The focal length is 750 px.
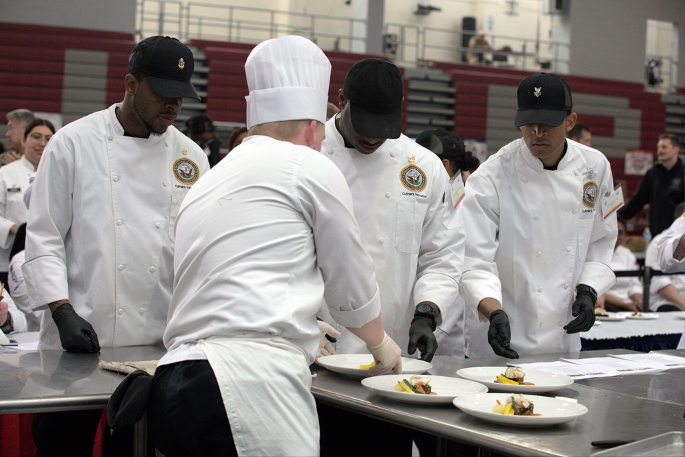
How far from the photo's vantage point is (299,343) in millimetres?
1312

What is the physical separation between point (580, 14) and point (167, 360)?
42.1ft

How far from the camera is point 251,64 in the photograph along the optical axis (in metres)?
1.46

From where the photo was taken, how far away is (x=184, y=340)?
4.15ft

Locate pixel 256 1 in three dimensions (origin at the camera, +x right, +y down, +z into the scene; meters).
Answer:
(-1.66, -4.39, 14.45)

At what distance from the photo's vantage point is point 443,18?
15234 millimetres

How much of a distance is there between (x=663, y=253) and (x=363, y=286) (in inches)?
50.8

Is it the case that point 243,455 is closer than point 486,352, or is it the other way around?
point 243,455

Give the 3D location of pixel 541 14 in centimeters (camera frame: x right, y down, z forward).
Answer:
(416, -448, 1565)

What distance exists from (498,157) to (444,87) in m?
9.55

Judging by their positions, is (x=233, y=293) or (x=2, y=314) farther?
(x=2, y=314)

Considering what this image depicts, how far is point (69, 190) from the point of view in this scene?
1953mm

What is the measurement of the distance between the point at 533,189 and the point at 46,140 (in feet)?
10.5

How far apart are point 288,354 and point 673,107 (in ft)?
43.7

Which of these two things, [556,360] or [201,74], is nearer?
[556,360]

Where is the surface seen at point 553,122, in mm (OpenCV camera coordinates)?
(604, -303, 2148)

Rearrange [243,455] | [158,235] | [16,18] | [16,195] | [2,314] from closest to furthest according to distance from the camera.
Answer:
[243,455], [158,235], [2,314], [16,195], [16,18]

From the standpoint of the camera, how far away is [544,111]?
2.17 m

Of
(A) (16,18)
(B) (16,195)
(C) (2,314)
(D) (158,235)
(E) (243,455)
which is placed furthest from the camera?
(A) (16,18)

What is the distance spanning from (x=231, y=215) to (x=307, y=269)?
16 cm

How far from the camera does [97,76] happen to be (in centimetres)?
960

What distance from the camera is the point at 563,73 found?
41.6 feet

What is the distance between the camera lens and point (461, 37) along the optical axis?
15094 millimetres
